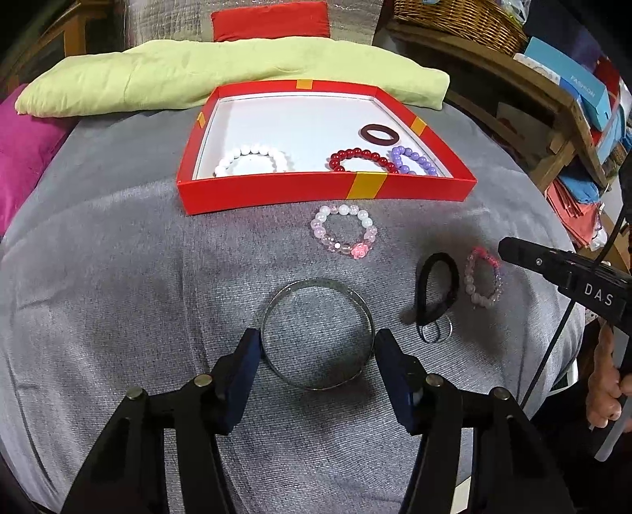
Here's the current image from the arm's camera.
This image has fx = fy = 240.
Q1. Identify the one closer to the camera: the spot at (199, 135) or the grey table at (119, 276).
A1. The grey table at (119, 276)

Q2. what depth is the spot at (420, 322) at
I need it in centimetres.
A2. Roughly 13.2 cm

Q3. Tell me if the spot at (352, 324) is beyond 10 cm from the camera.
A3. Yes

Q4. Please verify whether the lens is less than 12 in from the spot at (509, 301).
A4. Yes

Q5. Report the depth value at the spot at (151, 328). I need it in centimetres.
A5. Roughly 11.3 cm

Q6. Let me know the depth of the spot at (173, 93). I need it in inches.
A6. Roughly 9.5 in

